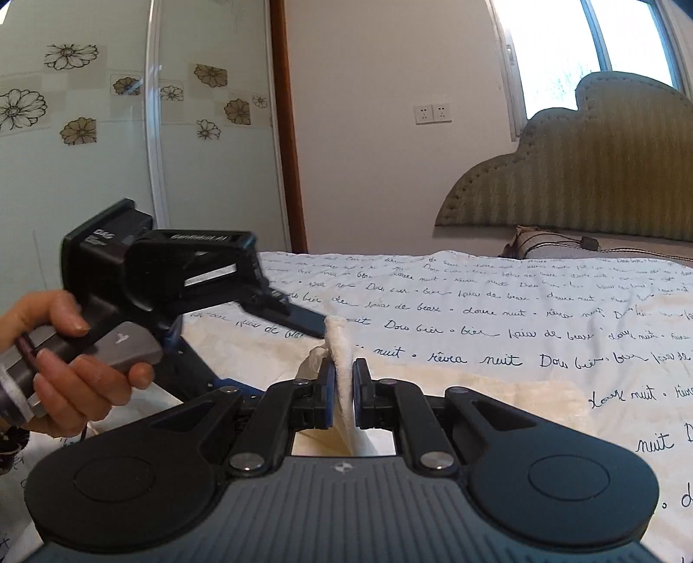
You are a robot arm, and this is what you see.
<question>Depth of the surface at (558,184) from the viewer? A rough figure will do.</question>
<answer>114 cm.</answer>
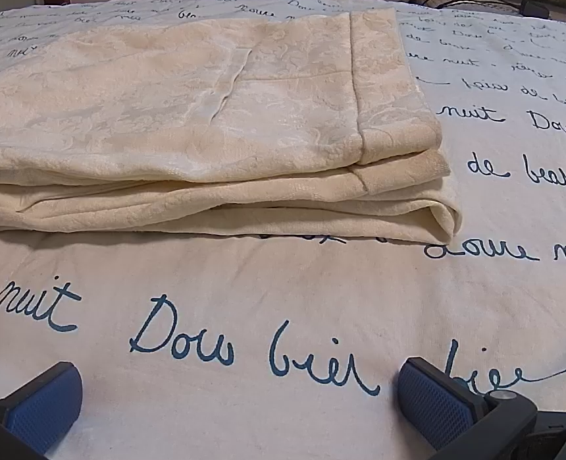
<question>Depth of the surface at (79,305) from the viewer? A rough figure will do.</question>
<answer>16 cm.</answer>
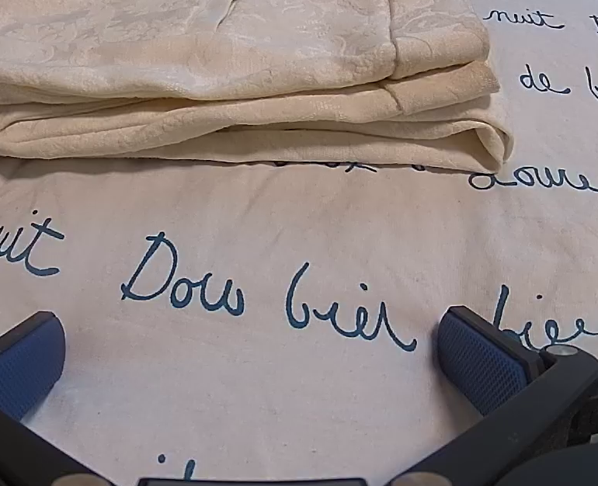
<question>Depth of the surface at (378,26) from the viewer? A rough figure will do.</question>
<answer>21 cm.</answer>
